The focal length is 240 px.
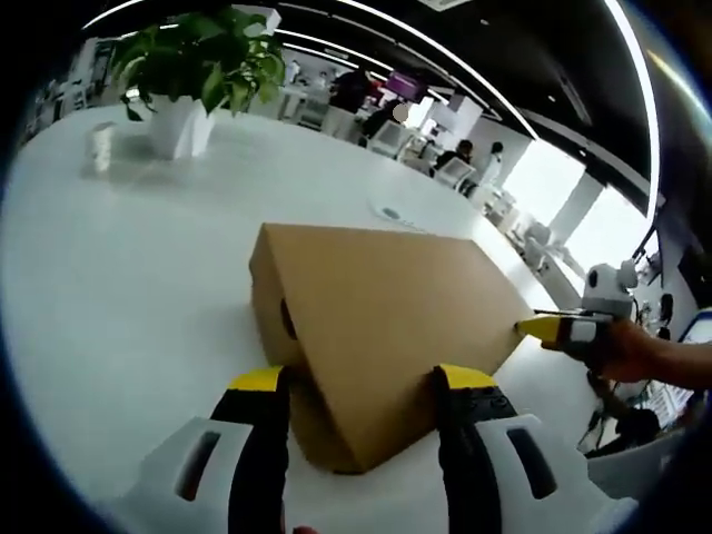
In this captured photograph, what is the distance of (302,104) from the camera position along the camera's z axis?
2.36 metres

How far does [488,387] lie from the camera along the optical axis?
82mm

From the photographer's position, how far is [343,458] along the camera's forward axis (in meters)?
0.08

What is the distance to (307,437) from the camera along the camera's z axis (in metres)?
0.10

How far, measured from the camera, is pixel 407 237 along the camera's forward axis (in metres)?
0.21

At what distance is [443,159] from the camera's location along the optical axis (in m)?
2.92

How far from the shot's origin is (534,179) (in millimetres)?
4138

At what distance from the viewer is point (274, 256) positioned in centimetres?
13.2

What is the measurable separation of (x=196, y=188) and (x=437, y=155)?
13.076 ft

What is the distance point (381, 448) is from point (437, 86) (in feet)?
24.96

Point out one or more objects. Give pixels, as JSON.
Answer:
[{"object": "white table", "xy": [124, 322]}]

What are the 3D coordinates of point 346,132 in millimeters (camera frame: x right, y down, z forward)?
(-209, -1584, 2490)

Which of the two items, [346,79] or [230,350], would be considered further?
[346,79]

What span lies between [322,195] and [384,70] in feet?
21.54

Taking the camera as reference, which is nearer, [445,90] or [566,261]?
[566,261]

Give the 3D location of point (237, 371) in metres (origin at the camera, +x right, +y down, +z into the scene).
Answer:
(-0.100, 0.083, 0.154)

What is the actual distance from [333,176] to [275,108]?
8.719 ft

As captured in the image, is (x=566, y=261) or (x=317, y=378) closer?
(x=317, y=378)
